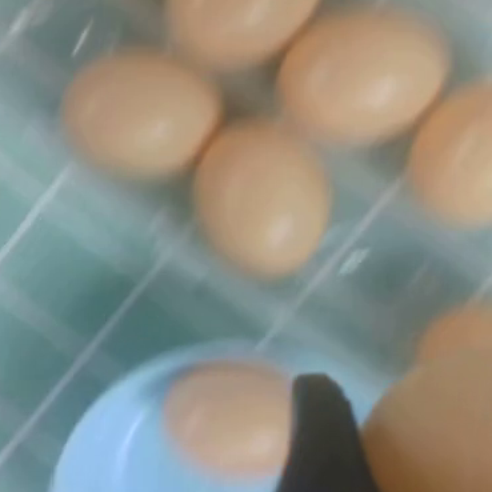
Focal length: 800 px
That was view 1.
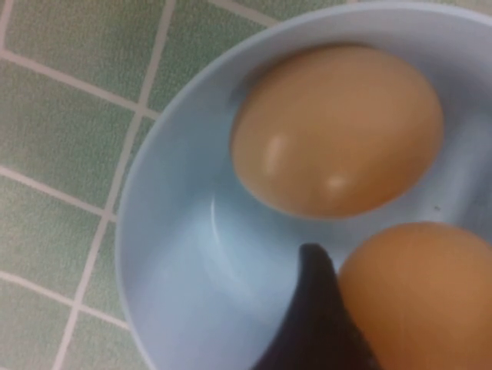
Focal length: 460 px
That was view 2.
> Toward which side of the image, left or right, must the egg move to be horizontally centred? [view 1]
Left
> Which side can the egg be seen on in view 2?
Right
